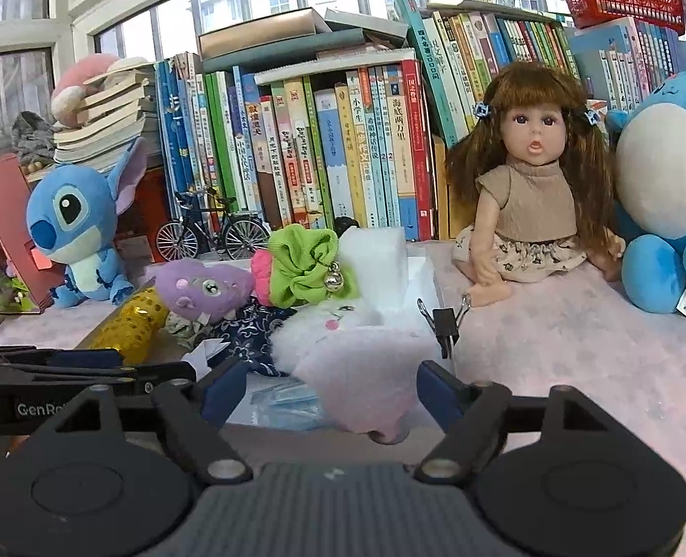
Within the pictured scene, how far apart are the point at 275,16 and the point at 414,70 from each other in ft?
0.645

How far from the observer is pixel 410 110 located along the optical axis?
387 mm

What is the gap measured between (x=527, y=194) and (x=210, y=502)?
366 millimetres

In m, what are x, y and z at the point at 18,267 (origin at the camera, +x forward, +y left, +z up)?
(0.378, 0.470, 0.014)

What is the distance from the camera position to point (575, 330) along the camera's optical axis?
25.8 cm

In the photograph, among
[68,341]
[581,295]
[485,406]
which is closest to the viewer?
[485,406]

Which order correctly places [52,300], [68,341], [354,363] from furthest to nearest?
[52,300], [68,341], [354,363]

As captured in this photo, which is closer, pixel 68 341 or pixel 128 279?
pixel 68 341

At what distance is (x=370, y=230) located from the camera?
34.0cm

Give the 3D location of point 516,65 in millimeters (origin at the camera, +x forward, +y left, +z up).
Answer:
(287, -172, 208)

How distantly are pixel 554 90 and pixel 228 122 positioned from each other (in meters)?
0.391

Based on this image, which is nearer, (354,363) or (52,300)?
(354,363)

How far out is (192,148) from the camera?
17.27 inches

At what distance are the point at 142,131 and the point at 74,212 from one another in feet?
0.468

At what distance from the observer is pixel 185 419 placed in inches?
2.82

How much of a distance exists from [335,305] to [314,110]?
297 mm

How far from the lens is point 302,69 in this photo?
0.399 m

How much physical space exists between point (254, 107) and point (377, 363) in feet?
1.288

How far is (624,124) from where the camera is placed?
0.972 feet

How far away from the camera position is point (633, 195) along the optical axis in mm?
270

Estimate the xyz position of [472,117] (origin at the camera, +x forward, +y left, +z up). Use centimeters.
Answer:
(43.5, -17.3, 21.4)

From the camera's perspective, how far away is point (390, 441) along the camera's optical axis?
0.545 feet

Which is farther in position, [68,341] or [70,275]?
[70,275]
